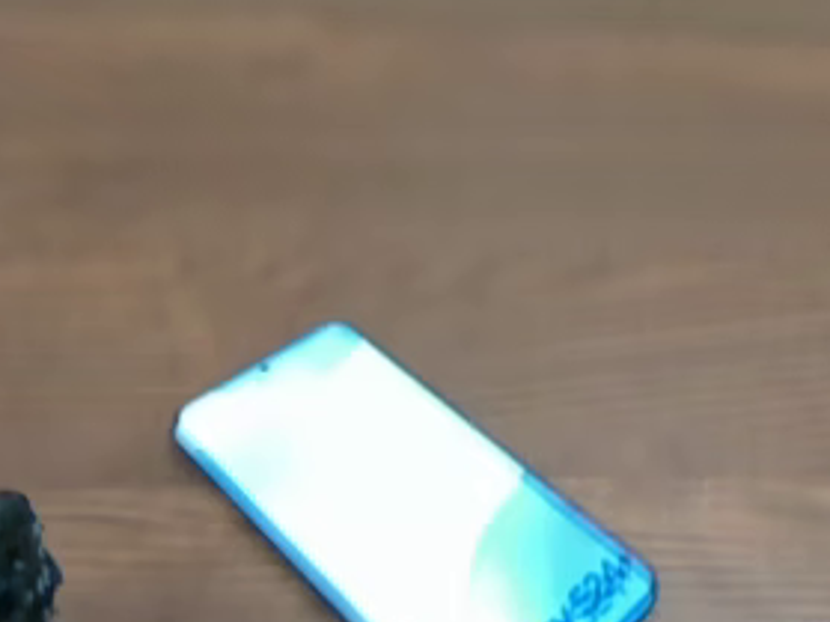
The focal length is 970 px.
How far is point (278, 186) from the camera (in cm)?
45.9
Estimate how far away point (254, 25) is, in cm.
59.8
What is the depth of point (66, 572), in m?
0.286
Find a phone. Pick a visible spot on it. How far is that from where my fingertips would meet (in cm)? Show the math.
Where the fingertips would meet: at (510, 546), depth ≈ 9.5 cm
Phone: at (474, 575), depth ≈ 28.6 cm
Ahead = object depth − fingertip depth = 28.6 − 9.5 = 19.1 cm
Right of the fingertips ≈ -1.3 cm
Down from the fingertips ≈ 7.6 cm
Straight-line distance = √(ahead² + right² + down²) = √(19.1² + (-1.3)² + 7.6²) = 20.6 cm
